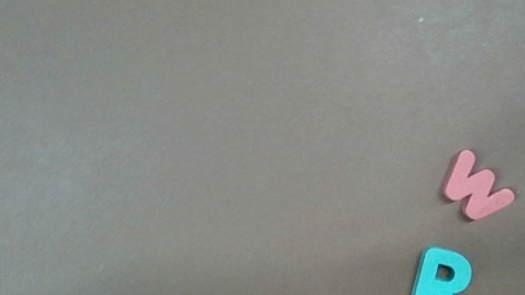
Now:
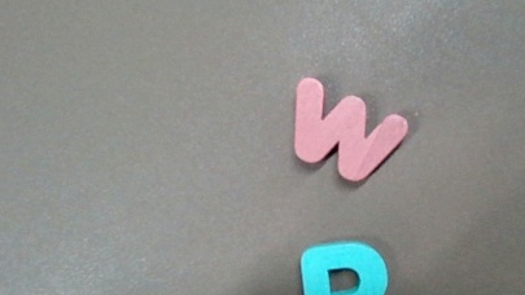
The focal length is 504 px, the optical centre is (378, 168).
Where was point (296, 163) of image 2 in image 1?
[441, 198]
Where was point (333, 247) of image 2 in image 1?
[446, 252]
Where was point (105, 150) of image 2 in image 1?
[335, 148]
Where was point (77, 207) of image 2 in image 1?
[307, 175]
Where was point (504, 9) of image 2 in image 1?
out of view
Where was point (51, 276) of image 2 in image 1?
[279, 209]
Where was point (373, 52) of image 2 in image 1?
[508, 147]
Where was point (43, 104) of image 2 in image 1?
[310, 108]
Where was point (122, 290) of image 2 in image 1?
[316, 232]
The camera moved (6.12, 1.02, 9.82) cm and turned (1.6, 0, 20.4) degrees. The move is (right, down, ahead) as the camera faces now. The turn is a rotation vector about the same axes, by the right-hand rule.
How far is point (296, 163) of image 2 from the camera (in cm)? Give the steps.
In image 1: (441, 198)
Lens distortion: small
Without the rotation = (441, 198) rotated by (-1.6, 0, -20.4) degrees = (450, 188)
Disparity in x = 450 - 296 = 154 px
Pixels from centre = 450 - 378 = 72 px
Depth = (focal length · move right - pixels from centre · move ahead) / disparity = (504 · 6.12 - 72 · 9.82) / 154 = (3084.48 - 707.04) / 154 = 2377.44 / 154 = 15.4 cm
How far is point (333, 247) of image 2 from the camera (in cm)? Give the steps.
In image 1: (446, 252)
Lens distortion: small
Without the rotation = (446, 252) rotated by (-1.6, 0, -20.4) degrees = (474, 237)
Disparity in x = 474 - 333 = 141 px
Pixels from centre = 474 - 378 = 96 px
Depth = (focal length · move right - pixels from centre · move ahead) / disparity = (504 · 6.12 - 96 · 9.82) / 141 = (3084.48 - 942.72) / 141 = 2141.76 / 141 = 15.2 cm
